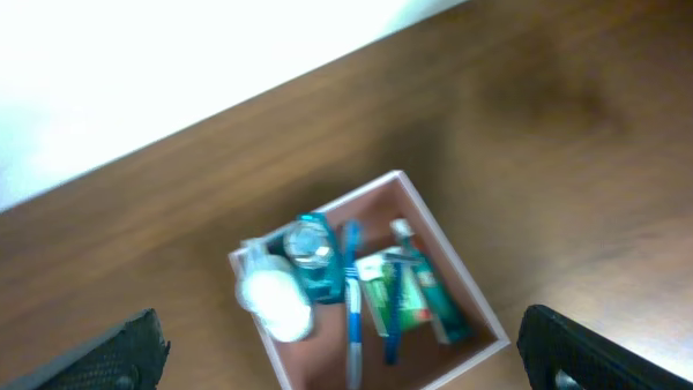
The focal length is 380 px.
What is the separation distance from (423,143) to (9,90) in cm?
46.2

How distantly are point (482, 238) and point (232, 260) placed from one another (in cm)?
30.7

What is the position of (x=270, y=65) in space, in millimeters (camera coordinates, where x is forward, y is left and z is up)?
(514, 104, 178)

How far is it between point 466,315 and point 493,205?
14.3 centimetres

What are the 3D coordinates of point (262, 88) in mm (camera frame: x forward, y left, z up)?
(544, 122, 155)

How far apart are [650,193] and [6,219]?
83.9 centimetres

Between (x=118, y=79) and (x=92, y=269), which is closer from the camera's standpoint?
(x=118, y=79)

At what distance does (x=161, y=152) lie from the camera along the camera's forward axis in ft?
1.711

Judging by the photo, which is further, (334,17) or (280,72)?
(280,72)

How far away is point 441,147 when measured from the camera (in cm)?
50.1

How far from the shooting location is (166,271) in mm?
462

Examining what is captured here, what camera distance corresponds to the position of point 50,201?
1.656 ft

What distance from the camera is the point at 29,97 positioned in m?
0.388

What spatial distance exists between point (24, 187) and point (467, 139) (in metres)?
0.590

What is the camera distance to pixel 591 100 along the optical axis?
0.513 meters

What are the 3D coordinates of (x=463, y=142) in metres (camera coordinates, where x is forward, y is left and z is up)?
(0.501, -0.157, 0.070)

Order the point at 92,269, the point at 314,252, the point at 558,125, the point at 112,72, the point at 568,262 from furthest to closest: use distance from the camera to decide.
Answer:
the point at 558,125
the point at 92,269
the point at 568,262
the point at 112,72
the point at 314,252

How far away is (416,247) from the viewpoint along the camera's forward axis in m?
0.435

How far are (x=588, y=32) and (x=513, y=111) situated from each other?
187mm

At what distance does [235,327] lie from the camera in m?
0.436

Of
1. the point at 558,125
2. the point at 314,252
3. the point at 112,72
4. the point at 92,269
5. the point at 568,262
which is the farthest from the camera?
the point at 558,125

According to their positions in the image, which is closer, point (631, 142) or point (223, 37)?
point (223, 37)

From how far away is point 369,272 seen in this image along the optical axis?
16.67 inches
